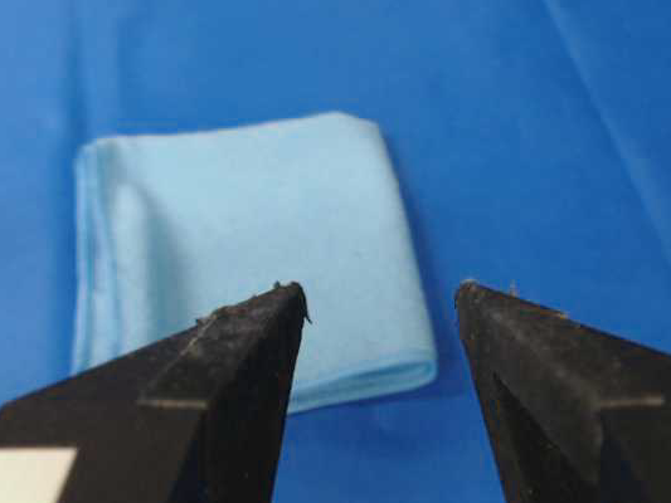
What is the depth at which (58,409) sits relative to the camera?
0.282 ft

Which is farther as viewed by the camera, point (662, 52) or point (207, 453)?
point (662, 52)

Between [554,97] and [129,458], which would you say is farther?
[554,97]

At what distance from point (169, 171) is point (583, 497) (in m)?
0.303

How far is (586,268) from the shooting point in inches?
14.88

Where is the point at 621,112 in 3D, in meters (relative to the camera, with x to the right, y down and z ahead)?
(0.152, -0.074, 0.435)

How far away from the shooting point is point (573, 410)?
9.4cm

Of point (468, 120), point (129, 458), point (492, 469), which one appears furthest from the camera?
point (468, 120)

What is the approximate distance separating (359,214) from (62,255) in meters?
0.138

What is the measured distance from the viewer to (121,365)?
0.334ft

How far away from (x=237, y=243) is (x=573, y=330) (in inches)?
10.41

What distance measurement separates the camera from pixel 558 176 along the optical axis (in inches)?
16.13

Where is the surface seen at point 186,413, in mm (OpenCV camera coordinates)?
(-16, 17, 87)

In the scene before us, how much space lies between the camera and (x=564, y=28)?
473mm

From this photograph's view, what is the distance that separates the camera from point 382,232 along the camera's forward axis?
0.373m

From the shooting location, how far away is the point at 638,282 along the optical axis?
37.4 centimetres

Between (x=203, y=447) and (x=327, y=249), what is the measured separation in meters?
0.283

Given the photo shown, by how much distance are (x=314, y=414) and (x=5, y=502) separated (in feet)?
0.875

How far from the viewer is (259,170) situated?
389 millimetres

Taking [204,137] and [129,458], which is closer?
[129,458]

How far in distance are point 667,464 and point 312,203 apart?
31.0 cm

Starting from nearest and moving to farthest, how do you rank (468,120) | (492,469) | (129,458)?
(129,458) → (492,469) → (468,120)

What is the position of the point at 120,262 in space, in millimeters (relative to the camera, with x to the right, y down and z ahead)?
(-92, 5, 352)
